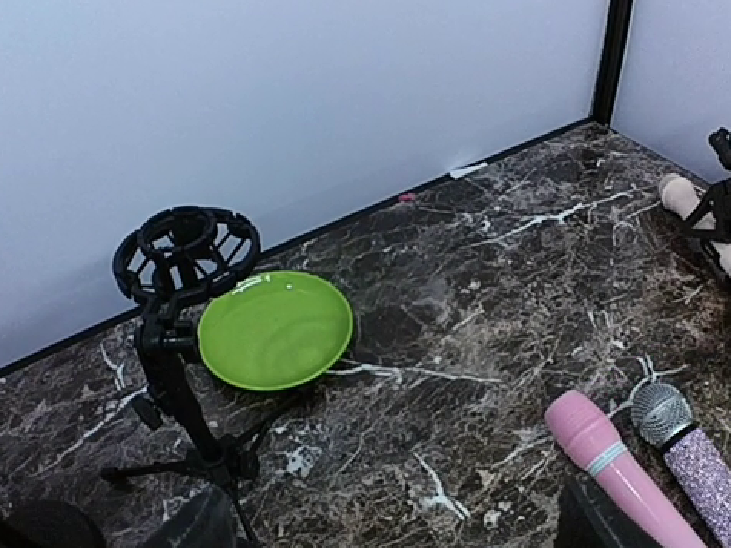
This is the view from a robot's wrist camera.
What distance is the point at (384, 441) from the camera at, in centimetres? ~42.3 cm
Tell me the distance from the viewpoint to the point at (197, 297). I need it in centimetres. ~29.5 cm
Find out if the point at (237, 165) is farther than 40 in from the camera no
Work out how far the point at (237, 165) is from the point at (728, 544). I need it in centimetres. ~58.0 cm
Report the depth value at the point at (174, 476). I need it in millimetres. ~400 mm
